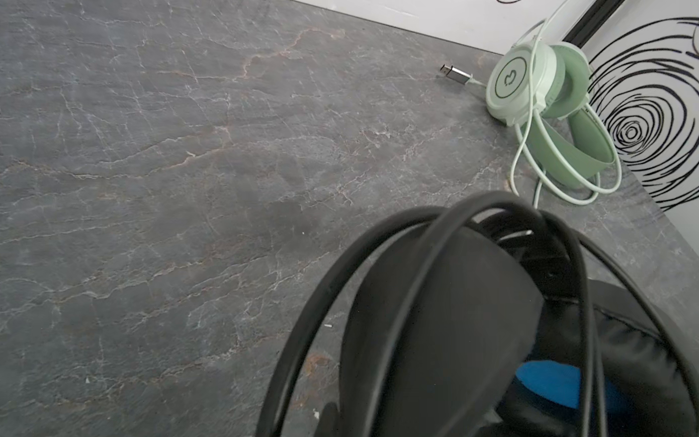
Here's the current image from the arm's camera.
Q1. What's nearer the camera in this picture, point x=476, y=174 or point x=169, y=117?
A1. point x=169, y=117

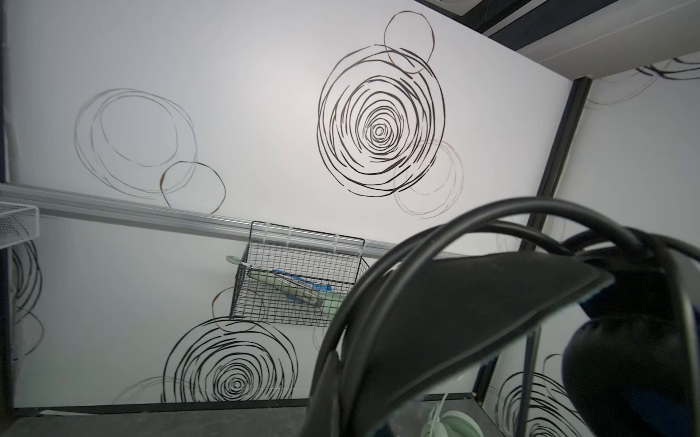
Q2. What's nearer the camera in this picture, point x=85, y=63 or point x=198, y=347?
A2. point x=85, y=63

